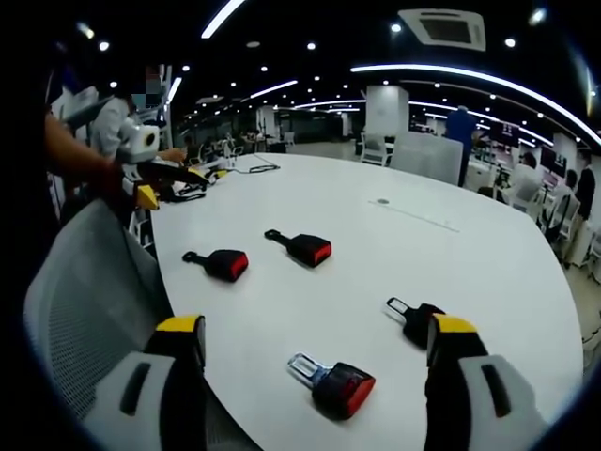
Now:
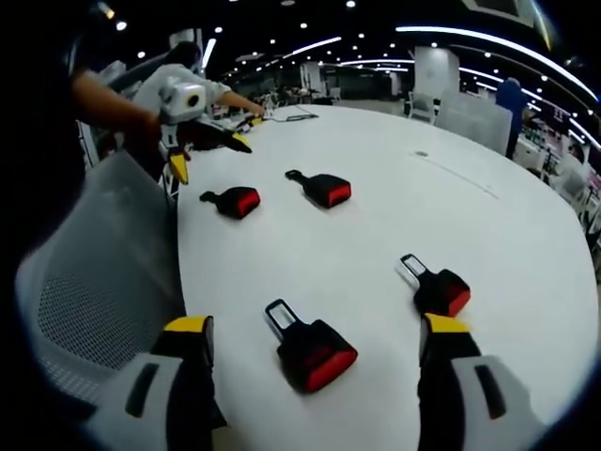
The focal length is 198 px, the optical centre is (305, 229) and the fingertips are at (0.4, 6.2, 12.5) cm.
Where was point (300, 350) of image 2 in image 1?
[331, 389]
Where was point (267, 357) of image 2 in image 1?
[300, 401]
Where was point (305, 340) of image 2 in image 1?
[334, 380]
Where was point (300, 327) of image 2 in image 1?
[324, 372]
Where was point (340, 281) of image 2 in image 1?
[341, 329]
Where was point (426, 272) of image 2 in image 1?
[408, 308]
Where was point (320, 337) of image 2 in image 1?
[345, 375]
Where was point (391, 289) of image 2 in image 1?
[382, 328]
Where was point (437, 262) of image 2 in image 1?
[415, 299]
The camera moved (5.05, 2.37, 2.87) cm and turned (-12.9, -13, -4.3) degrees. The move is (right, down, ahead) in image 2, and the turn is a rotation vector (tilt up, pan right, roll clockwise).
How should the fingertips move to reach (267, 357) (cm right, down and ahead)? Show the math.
Match in image 1: (300, 401)
Lens distortion: large, but it mostly cancels out here
With the camera's turn undone = (300, 401) rotated by (12.9, 13, 4.3) degrees = (333, 337)
Parallax in x = 333 - 267 = 66 px
Pixels from centre = 333 - 305 = 28 px
Depth = (focal length * move right - pixels from centre * move ahead) / parallax = (198 * 5.05 - 28 * 2.87) / 66 = (999.9 - 80.36) / 66 = 919.54 / 66 = 13.9 cm
Right of the camera: about -3.3 cm
Down from the camera: about 10.8 cm
From the fingertips = (right, down, depth) - fingertips = (-3.3, 10.8, 13.9) - (0.4, 6.2, 12.5) = (-3.7, 4.6, 1.4) cm
Would the fingertips close on that exact spot? no
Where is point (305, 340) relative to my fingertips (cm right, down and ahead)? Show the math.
Match in image 1: (334, 380)
Lens distortion: large, but it mostly cancels out here
With the camera's turn undone = (334, 380) rotated by (12.9, 13, 4.3) degrees = (366, 327)
Parallax in x = 366 - 305 = 61 px
Pixels from centre = 366 - 305 = 61 px
Depth = (focal length * move right - pixels from centre * move ahead) / parallax = (198 * 5.05 - 61 * 2.87) / 61 = (999.9 - 175.07) / 61 = 824.83 / 61 = 13.5 cm
Right of the camera: about 0.0 cm
Down from the camera: about 8.5 cm
From the fingertips = (right, down, depth) - fingertips = (0.0, 8.5, 13.5) - (0.4, 6.2, 12.5) = (-0.4, 2.3, 1.0) cm
Would the fingertips close on that exact spot? no
